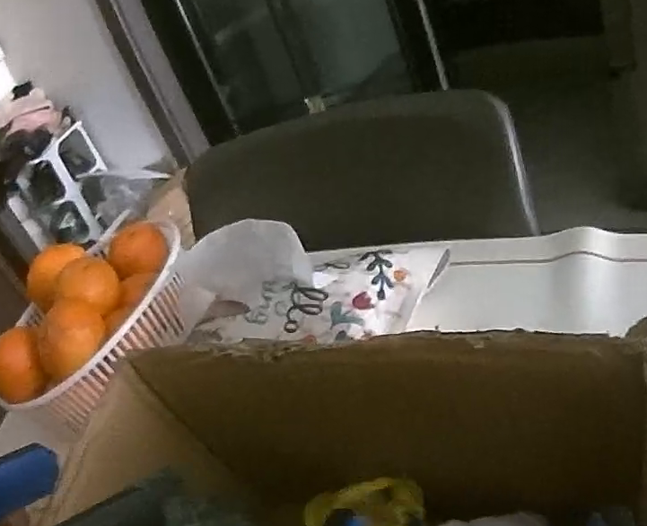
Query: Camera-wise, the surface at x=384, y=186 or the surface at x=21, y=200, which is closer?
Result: surface at x=384, y=186
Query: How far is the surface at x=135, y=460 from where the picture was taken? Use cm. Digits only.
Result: 24.7
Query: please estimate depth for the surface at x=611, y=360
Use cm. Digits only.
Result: 14.9
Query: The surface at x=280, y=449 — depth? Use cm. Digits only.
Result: 26.5
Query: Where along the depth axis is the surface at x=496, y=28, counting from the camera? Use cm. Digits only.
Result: 279.3
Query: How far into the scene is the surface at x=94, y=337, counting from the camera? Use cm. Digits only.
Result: 44.5
